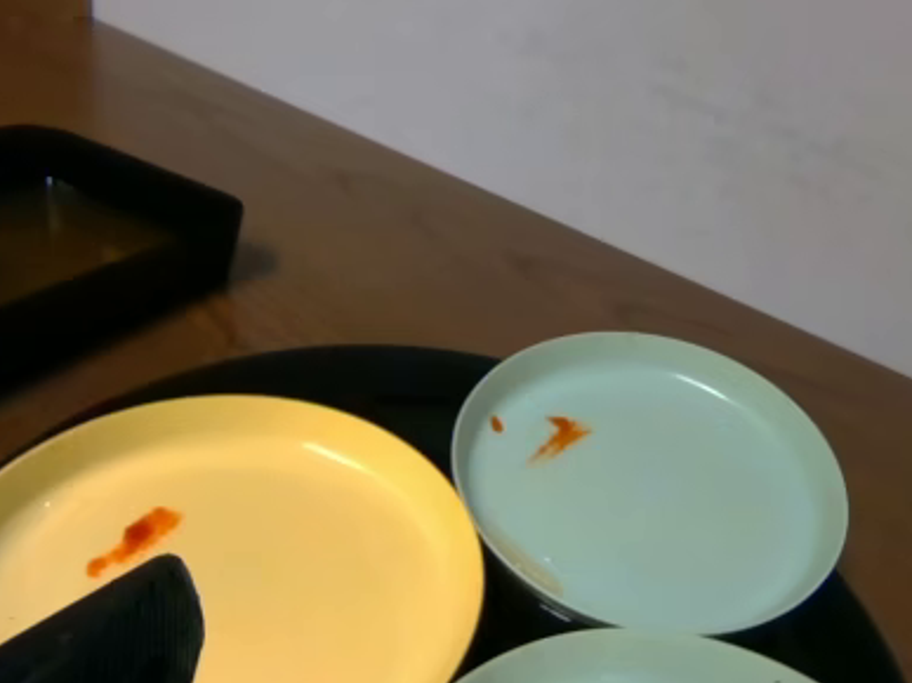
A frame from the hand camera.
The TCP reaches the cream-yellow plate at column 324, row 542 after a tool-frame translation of 4 inches left, 5 inches down and 7 inches forward.
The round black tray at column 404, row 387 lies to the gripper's left.
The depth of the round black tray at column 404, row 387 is 16 inches.
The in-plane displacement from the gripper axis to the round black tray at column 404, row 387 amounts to 3 inches left and 5 inches down.
